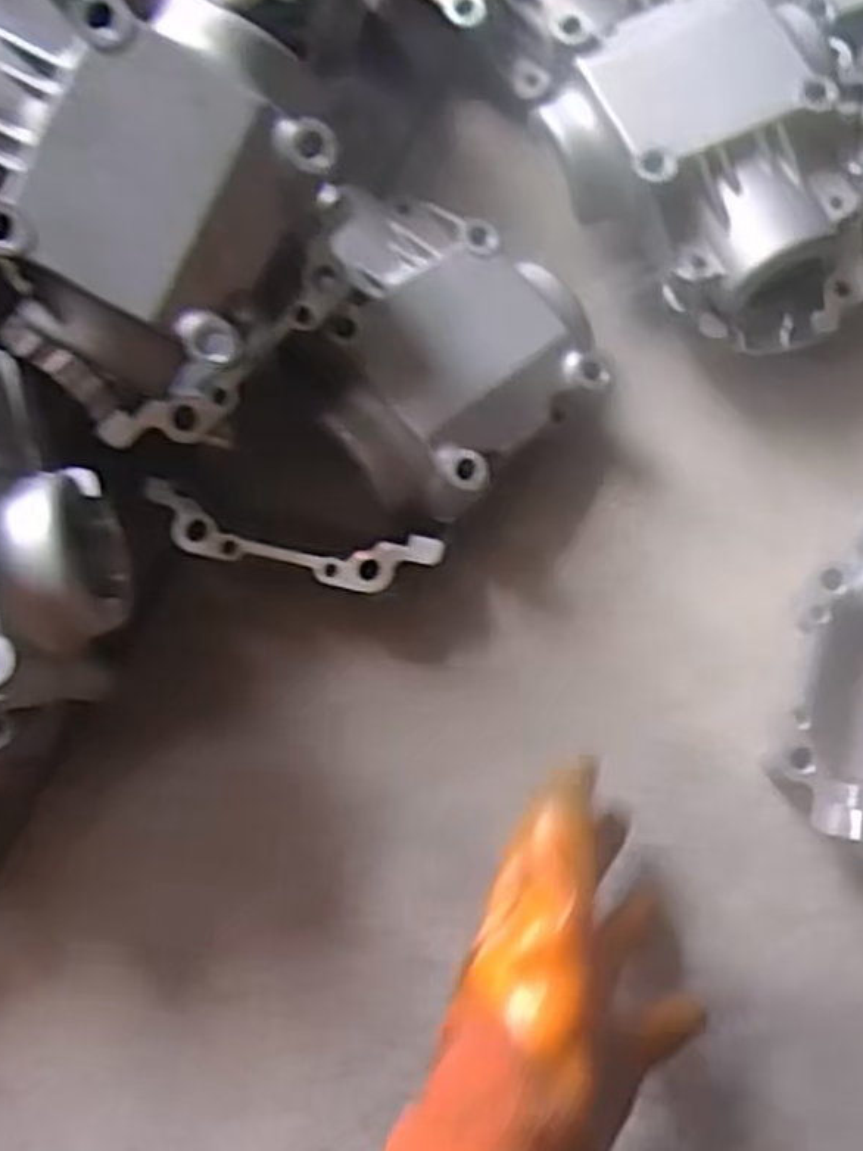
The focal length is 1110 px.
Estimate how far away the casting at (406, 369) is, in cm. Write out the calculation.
Edges: (462, 217), (225, 562)
Physical span ≈ 19.1 cm
Span in pixels = √((462 - 225)² + (562 - 217)²) = 419 px
Depth = focal length · physical span / span in pixels = 1110 · 19.1 / 419 = 50.6 cm
